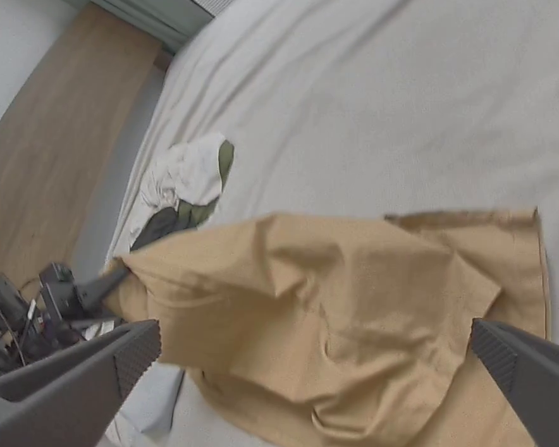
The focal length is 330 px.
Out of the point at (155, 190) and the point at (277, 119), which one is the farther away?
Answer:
The point at (155, 190).
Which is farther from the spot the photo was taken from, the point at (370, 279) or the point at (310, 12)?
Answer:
The point at (310, 12).
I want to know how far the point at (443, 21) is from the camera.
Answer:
35cm.
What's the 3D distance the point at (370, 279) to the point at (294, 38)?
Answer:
56cm.
